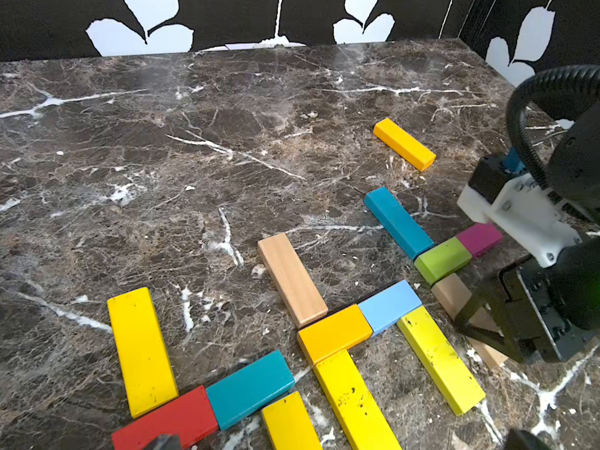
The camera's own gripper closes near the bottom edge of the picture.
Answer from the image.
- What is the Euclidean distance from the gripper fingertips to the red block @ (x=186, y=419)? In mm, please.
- Around 176 mm, I'd say.
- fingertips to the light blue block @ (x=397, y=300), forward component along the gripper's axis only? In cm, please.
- Approx. 20.3 cm.
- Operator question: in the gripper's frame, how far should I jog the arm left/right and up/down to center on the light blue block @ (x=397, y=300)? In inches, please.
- You'd move 2.2 in right and 3.5 in down.
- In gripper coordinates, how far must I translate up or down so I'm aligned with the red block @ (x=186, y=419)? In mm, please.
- It's 107 mm down.
